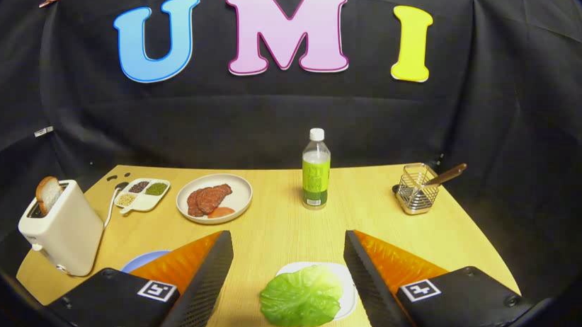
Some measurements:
From this vantage point, how far off is the desk seen at [273, 219]?
A) 33.3 cm B) 52.8 cm
B) 52.8 cm
From this vantage point, how far off is point [252, 75]?
A) 64.3 cm B) 39.5 cm
A) 64.3 cm
From this vantage point, how far off is point [154, 159]?
A) 26.8 cm B) 45.6 cm C) 132.5 cm D) 77.7 cm
D) 77.7 cm
From this vantage point, how far off is point [386, 272]?
A) 43.1 cm B) 9.3 cm C) 93.0 cm D) 20.0 cm
B) 9.3 cm
From this vantage point, how far off is point [364, 240]?
A) 22.4 cm B) 12.8 cm
B) 12.8 cm
From this vantage point, how far off is point [343, 214]?
A) 247.5 cm B) 537.1 cm C) 114.1 cm D) 52.6 cm
D) 52.6 cm
Estimate the camera's range to point [250, 299].
A) 21.8 cm B) 31.7 cm
B) 31.7 cm
The desk seen at [273, 219] to point [386, 272], how far?
A) 89.0 cm B) 45.3 cm
B) 45.3 cm
